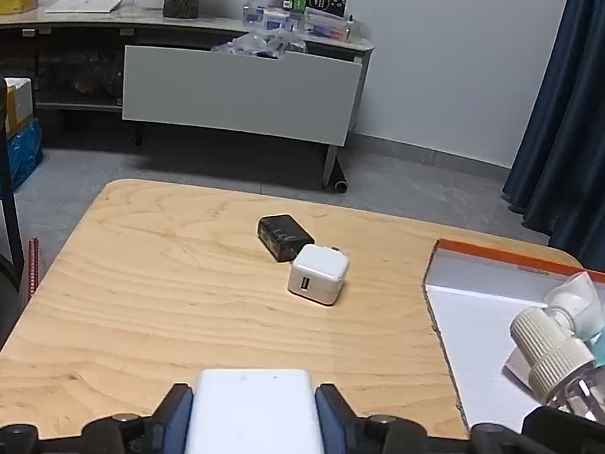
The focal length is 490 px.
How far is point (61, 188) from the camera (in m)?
1.035
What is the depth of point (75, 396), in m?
0.237
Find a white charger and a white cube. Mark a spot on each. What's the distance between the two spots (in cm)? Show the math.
White charger: at (255, 453), depth ≈ 10.9 cm
White cube: at (319, 275), depth ≈ 31.2 cm
Difference across the image ≈ 6.2 cm
Depth difference = 31.2 − 10.9 = 20.3 cm
Straight-line distance = √(difference across the image² + depth difference²) = √(6.2² + 20.3²) = 21.2 cm
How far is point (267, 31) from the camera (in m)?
0.972
